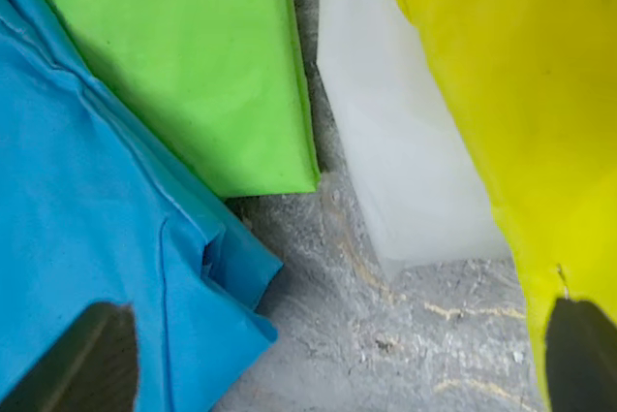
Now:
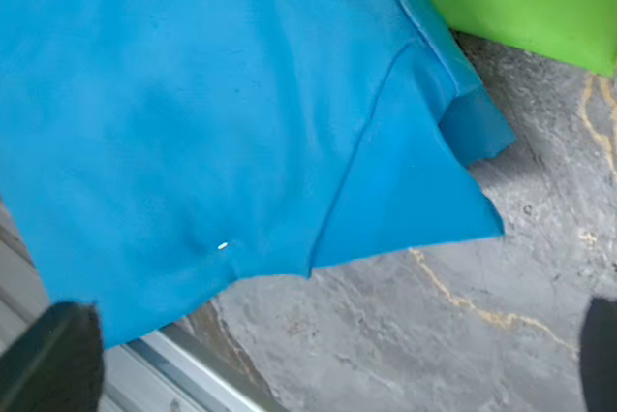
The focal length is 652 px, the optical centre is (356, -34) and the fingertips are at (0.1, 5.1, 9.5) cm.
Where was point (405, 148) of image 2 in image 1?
[187, 298]
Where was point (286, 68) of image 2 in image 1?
[113, 270]
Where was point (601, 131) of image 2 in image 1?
[337, 237]
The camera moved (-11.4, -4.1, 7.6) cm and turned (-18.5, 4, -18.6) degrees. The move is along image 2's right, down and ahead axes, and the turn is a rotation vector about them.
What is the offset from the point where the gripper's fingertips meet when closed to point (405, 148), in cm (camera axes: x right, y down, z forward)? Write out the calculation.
Match in image 1: (187, 298)
Lens distortion: small
Corrected for the turn = (187, 298) rotated by (18.5, -4, 18.6) degrees = (96, 0)
Disparity in x = 96 - 405 = -309 px
Pixels from centre = 96 - 356 = -260 px
Depth = (focal length × move right - pixels from centre × move ahead) / disparity = (652 × (-11.4) - (-260) × 7.6) / (-309) = (-7432.8 - (-1976)) / (-309) = -5456.8 / (-309) = 17.7 cm
Right of the camera ≈ 1.3 cm
Down from the camera ≈ 4.6 cm
From the fingertips = (right, down, depth) - fingertips = (1.3, 4.6, 17.7) - (0.1, 5.1, 9.5) = (1.2, -0.5, 8.2) cm
Between the fingers? no
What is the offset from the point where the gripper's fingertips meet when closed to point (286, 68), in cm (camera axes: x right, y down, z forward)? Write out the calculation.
Match in image 1: (113, 270)
Lens distortion: small
Corrected for the turn = (113, 270) rotated by (18.5, -4, 18.6) degrees = (31, -45)
Disparity in x = 31 - 286 = -255 px
Pixels from centre = 31 - 356 = -325 px
Depth = (focal length × move right - pixels from centre × move ahead) / disparity = (652 × (-11.4) - (-325) × 7.6) / (-255) = (-7432.8 - (-2470)) / (-255) = -4962.8 / (-255) = 19.5 cm
Right of the camera ≈ -2.1 cm
Down from the camera ≈ 2.8 cm
From the fingertips = (right, down, depth) - fingertips = (-2.1, 2.8, 19.5) - (0.1, 5.1, 9.5) = (-2.2, -2.3, 10.0) cm
Between the fingers? no
